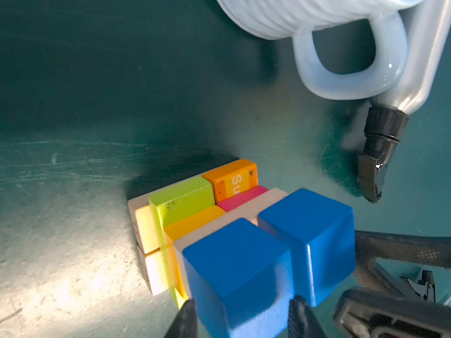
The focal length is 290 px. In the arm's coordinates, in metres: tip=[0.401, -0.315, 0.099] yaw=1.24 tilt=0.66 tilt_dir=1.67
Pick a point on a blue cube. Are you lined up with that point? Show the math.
Blue cube: pixel (306, 220)
Spot straight below the gripper: (233, 306)
Gap right in the picture ≈ 0.043 m
Gap up in the picture ≈ 0.015 m
Picture right, in the arm's axes = (cos(yaw), sin(yaw)) = (cos(1.24), sin(1.24)) = (0.325, 0.946)
Picture up, in the arm's axes = (-sin(yaw), cos(yaw)) = (-0.946, 0.325)
Move = gap right · picture right + gap up · picture up = 0.043 · (0.325, 0.946) + 0.015 · (-0.946, 0.325) = (0.000, 0.046) m
Target = tip + move = (0.401, -0.315) + (0.000, 0.046) = (0.401, -0.269) m
Distance to move = √(0.000² + 0.046²) = 0.046 m
Lined up (within 0.02 m)? 0.046 ≥ 0.02, so no
